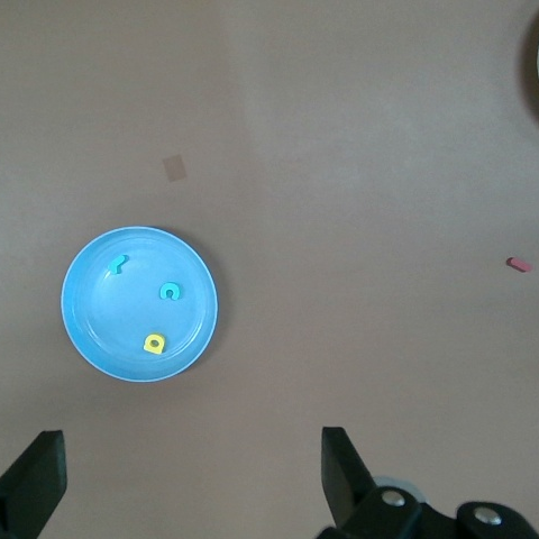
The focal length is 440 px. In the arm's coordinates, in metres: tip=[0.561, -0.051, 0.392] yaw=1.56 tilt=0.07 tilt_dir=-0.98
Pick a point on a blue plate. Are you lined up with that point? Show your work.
Blue plate: pixel (85, 326)
Going straight down, the gripper lands at: (232, 283)
Error right in the picture: about -0.190 m
Error up in the picture: about -0.051 m
Picture right, in the arm's axes = (cos(yaw), sin(yaw)) = (cos(1.56), sin(1.56)) = (0.011, 1.000)
Picture up, in the arm's axes = (-sin(yaw), cos(yaw)) = (-1.000, 0.011)
Move = error right * picture right + error up * picture up = -0.190 * (0.011, 1.000) + (-0.051) * (-1.000, 0.011) = (0.049, -0.191) m
New position = tip + move = (0.561, -0.051) + (0.049, -0.191) = (0.610, -0.242) m
Length of the move = sqrt(0.049^2 + (-0.191)^2) = 0.197 m
Lined up (within 0.02 m)? 0.197 >= 0.02, so no
